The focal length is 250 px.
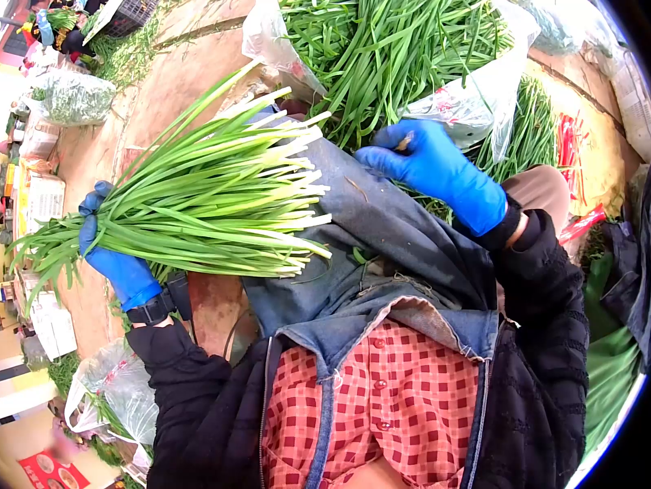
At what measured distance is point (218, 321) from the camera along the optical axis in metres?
0.44

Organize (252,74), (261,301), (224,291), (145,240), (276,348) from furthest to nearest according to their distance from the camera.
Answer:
(252,74)
(224,291)
(261,301)
(276,348)
(145,240)

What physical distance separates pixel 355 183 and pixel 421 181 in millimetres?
161

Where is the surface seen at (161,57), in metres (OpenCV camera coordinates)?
(-0.813, -0.964, 0.798)

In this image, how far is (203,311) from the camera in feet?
1.47

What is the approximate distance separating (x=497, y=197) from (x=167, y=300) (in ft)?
1.34

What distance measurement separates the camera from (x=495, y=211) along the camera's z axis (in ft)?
0.65

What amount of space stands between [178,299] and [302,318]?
175 millimetres

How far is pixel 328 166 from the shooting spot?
0.34 m

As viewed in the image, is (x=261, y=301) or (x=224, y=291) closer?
(x=261, y=301)

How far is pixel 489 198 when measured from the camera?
0.20 metres

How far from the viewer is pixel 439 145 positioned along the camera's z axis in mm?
198

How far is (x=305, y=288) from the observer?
0.33 metres

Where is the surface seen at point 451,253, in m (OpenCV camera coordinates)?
(0.173, 0.013, 0.312)

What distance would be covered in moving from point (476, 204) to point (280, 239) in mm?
195

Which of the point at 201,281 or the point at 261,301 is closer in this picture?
the point at 261,301

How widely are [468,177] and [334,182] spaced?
0.19 metres

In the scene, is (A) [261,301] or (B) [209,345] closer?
(A) [261,301]

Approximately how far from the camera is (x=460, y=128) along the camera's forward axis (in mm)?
425

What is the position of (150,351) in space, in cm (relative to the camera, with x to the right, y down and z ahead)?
(-21.4, 14.1, 23.6)

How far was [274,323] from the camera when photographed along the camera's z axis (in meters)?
0.35

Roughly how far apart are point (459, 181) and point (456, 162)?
18 millimetres

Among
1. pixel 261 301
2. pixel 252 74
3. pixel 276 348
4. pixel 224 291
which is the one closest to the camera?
pixel 276 348
